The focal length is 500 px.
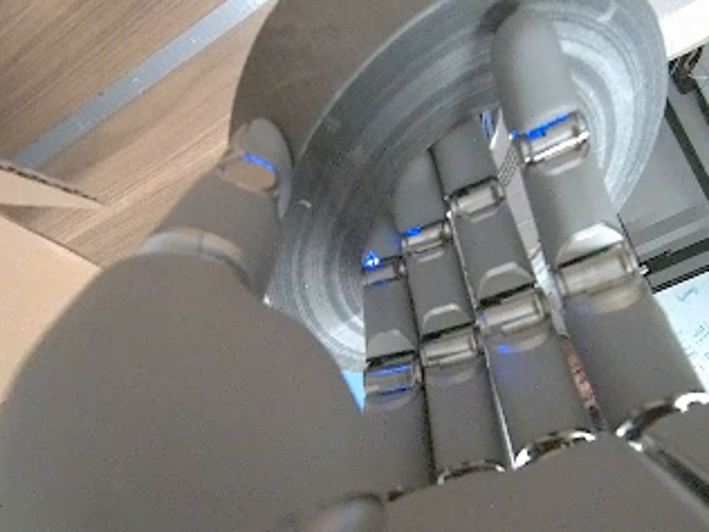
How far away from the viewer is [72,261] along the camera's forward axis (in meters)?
0.27

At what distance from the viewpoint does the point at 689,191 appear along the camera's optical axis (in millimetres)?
2025

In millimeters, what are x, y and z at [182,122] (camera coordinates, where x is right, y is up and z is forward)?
(-142, 105, 430)

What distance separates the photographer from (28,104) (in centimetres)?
36.4

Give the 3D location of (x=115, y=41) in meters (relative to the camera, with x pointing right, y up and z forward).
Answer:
(-0.158, 0.132, 0.350)

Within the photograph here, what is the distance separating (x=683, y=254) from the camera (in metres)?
1.84

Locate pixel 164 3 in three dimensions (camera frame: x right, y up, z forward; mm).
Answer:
(-121, 150, 342)

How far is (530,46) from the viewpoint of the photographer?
116 millimetres

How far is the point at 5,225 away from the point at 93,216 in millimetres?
262

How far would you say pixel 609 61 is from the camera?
14.1 centimetres

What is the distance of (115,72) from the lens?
1.212ft

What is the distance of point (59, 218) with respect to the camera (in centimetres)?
47.3

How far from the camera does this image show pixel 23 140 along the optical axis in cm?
38.7
